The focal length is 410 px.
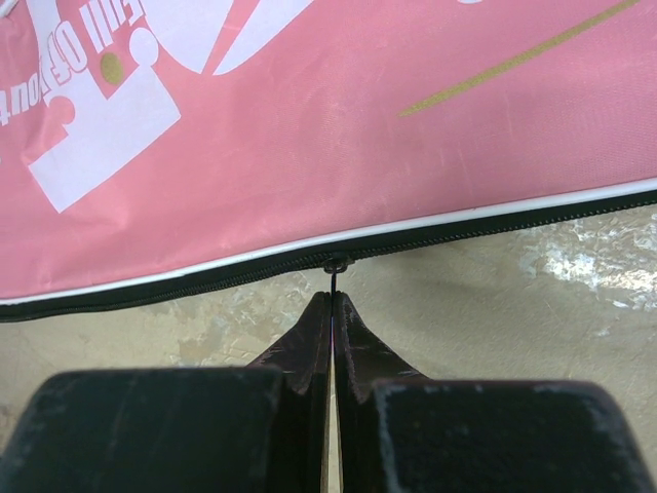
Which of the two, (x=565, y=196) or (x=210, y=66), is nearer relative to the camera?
(x=565, y=196)

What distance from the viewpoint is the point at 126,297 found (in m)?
0.198

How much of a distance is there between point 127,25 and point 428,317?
0.173 m

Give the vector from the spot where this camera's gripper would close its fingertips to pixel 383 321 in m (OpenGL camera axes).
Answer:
(0.023, -0.014, -0.035)

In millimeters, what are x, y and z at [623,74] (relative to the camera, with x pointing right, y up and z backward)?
(89, 56, -124)

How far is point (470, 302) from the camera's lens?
16.7 centimetres

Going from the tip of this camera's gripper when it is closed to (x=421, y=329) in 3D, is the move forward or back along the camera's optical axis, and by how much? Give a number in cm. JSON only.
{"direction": "forward", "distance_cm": 2.9}

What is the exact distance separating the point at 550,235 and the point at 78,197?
208 millimetres

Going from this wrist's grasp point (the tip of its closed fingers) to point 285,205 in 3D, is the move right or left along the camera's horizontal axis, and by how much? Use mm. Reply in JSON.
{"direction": "left", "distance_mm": 19}

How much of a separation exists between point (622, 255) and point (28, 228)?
0.266m

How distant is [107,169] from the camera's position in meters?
0.183

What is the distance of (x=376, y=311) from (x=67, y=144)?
6.44 inches

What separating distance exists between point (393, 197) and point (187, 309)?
0.464 ft

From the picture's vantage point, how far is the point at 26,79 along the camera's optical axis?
7.37 inches

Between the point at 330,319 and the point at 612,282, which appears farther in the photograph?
the point at 612,282

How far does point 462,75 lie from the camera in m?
0.133

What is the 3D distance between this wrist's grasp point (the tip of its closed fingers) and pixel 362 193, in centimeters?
4.1

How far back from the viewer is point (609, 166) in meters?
0.130

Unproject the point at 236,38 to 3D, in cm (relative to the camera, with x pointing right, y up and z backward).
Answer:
(-3.7, 8.0, -15.0)

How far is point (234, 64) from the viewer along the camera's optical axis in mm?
153

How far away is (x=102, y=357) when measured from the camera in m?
0.267

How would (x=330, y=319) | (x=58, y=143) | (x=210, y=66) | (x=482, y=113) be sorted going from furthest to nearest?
1. (x=58, y=143)
2. (x=210, y=66)
3. (x=482, y=113)
4. (x=330, y=319)

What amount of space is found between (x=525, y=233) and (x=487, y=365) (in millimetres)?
59

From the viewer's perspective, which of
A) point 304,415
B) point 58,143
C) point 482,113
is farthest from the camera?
point 58,143

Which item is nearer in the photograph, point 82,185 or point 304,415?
point 304,415

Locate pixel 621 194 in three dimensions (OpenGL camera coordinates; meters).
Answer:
(0.094, 0.019, -0.132)

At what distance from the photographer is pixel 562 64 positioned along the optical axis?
0.127 metres
